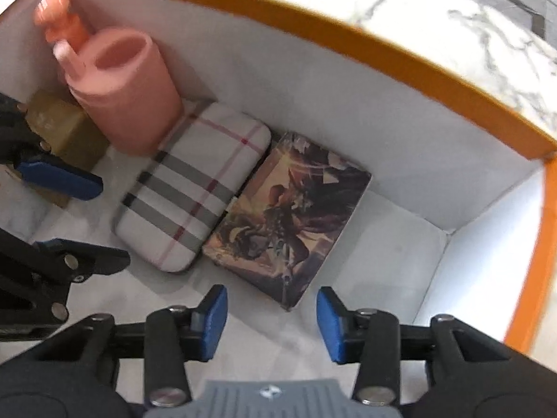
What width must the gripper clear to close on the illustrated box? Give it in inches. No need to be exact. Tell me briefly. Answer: The illustrated box: about 2 inches.
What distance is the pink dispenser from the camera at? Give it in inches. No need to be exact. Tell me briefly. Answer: 7 inches, roughly.
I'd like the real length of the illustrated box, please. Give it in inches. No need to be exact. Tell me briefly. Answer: Roughly 3 inches.
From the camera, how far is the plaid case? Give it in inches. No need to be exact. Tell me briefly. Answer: 8 inches from the camera.
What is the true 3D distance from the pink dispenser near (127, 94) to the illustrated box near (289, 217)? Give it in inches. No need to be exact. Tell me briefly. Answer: Approximately 4 inches.
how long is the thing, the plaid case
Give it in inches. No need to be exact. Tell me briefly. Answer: About 4 inches.
